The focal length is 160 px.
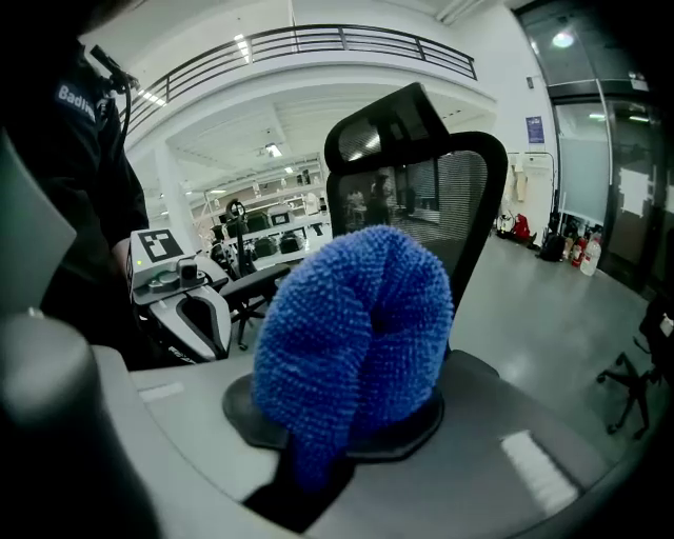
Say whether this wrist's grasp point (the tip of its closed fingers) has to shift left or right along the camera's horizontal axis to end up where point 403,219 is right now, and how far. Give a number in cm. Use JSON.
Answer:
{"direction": "right", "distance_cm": 17.4}

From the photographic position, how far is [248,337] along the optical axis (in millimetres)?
1313

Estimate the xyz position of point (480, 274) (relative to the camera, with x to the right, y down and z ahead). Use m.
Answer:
(0.305, 0.024, 0.268)

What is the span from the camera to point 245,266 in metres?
1.18

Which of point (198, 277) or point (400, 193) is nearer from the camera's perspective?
point (198, 277)

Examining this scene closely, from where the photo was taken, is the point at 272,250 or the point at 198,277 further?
the point at 272,250

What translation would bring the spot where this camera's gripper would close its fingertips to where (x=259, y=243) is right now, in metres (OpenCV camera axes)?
(-1.127, -0.338, 2.109)

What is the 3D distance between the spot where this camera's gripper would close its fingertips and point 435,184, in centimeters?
35.7

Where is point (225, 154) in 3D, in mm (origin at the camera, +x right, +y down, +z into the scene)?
(-2530, -2498, 2794)

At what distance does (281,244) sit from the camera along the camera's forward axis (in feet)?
7.18

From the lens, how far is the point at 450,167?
0.808 ft

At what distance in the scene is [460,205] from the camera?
256 mm

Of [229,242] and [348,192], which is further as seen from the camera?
[229,242]

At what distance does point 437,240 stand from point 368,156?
28.7 centimetres

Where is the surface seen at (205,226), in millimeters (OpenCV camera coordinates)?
(-1943, -538, 1957)

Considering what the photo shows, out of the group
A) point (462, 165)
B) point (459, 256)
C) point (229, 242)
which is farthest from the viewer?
point (229, 242)

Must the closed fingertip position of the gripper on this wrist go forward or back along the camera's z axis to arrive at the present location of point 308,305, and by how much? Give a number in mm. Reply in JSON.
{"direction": "back", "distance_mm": 61}

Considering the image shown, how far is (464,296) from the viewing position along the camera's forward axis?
28.0cm

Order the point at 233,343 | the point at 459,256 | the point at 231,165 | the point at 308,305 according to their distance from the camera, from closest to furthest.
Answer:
1. the point at 308,305
2. the point at 459,256
3. the point at 233,343
4. the point at 231,165

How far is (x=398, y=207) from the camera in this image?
0.37 meters

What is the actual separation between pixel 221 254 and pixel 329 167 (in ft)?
4.12

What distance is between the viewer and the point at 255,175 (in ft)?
6.75

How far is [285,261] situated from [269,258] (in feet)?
0.91

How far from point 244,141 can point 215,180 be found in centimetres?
166.1

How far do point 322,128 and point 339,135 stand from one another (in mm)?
3463

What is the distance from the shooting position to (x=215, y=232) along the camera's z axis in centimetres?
187.8

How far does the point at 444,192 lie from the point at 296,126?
3506 mm
